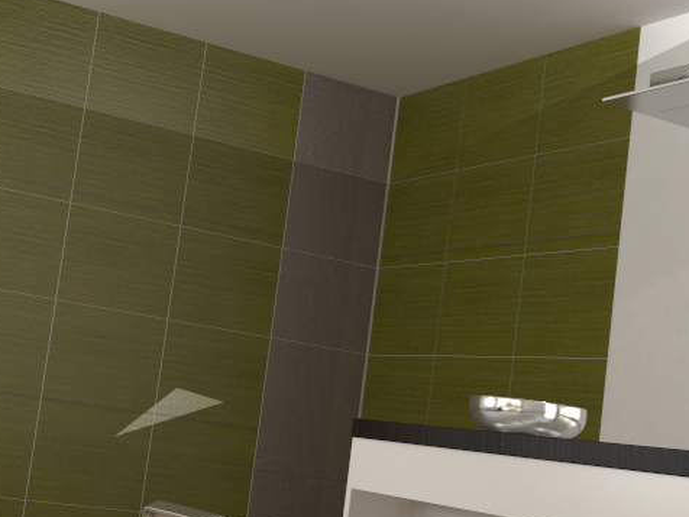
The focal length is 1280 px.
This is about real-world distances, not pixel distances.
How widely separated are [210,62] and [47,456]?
1.89 meters

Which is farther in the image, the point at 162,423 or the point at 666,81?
the point at 162,423

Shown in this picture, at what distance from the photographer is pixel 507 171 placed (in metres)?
5.48

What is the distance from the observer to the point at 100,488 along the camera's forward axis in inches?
210

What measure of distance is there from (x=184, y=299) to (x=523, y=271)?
1460 mm

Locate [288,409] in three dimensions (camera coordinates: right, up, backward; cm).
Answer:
(-26, -69, -586)

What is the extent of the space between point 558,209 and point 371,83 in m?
1.33

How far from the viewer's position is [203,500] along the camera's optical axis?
5596 millimetres

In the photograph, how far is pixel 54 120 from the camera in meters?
5.33

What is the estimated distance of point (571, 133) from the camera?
519 cm

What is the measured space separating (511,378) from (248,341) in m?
1.23

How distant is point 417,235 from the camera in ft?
19.5

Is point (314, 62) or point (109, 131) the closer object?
point (109, 131)

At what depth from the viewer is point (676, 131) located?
15.5 ft

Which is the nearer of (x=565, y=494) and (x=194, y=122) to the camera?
(x=565, y=494)

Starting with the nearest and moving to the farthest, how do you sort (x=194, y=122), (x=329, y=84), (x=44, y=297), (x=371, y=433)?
(x=371, y=433)
(x=44, y=297)
(x=194, y=122)
(x=329, y=84)

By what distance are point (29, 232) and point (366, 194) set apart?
169 centimetres

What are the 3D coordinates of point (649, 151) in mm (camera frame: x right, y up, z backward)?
(1098, 387, -4814)

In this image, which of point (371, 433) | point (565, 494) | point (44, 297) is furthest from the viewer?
point (44, 297)

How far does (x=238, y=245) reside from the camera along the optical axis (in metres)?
5.76

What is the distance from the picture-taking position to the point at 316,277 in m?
5.97

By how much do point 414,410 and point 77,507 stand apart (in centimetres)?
153

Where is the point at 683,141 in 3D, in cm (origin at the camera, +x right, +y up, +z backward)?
(119, 41, -468)
